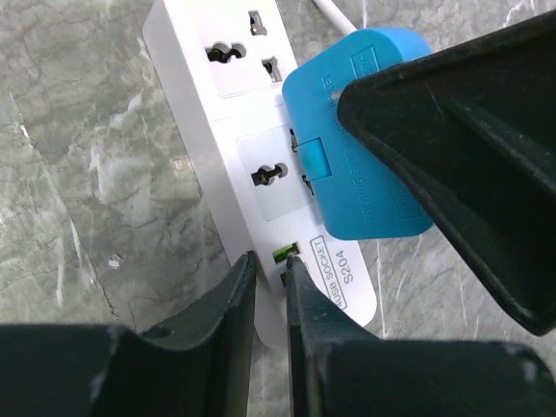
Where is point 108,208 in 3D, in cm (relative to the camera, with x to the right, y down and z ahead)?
(-6.6, 0.0, 14.7)

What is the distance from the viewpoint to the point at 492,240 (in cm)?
8.7

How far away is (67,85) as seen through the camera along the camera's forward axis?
145mm

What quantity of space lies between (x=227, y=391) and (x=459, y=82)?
0.288 ft

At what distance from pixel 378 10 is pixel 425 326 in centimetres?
20.0

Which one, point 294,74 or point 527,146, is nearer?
point 527,146

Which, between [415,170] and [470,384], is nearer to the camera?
[470,384]

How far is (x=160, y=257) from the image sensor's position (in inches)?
6.09

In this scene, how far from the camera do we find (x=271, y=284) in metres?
0.146

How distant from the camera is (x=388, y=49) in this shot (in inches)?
4.27

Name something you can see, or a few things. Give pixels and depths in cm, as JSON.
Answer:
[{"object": "blue plug", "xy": [365, 169], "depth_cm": 12.4}, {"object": "white power strip", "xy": [226, 90], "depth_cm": 14.3}]

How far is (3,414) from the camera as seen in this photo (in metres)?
0.030

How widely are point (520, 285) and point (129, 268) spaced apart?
131 millimetres

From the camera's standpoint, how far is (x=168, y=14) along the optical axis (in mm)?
137

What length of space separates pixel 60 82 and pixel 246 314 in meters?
0.113

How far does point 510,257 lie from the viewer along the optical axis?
8.4 cm

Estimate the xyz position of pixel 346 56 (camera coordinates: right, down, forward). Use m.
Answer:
(0.021, -0.047, 0.118)

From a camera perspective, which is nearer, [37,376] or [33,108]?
[37,376]
